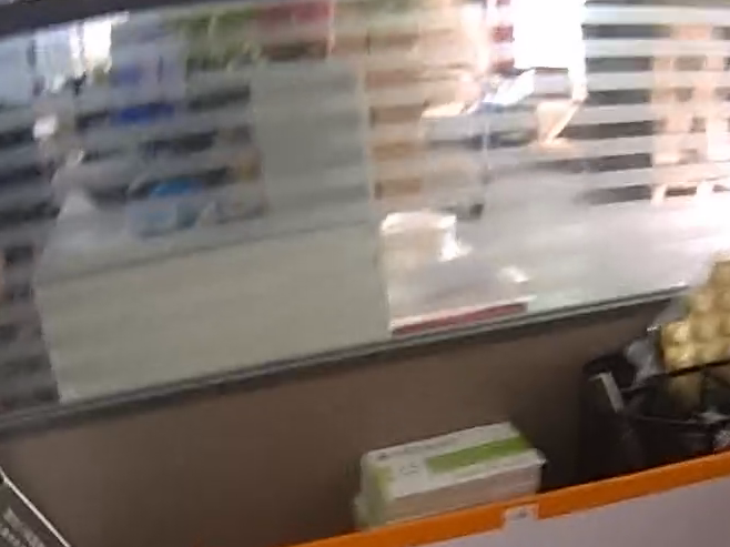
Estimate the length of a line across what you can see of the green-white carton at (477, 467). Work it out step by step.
Physical size ≈ 10.7 cm
Edge pixels: (359, 490), (542, 455)
Size in pixels = √((542 - 359)² + (490 - 455)²) = 186 px
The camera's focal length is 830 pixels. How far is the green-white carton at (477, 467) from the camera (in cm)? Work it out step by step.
Depth = focal length × physical size / size in pixels = 830 × 10.7 / 186 = 47.7 cm
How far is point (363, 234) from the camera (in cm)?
44.9
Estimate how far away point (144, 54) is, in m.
0.378
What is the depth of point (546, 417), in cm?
51.5
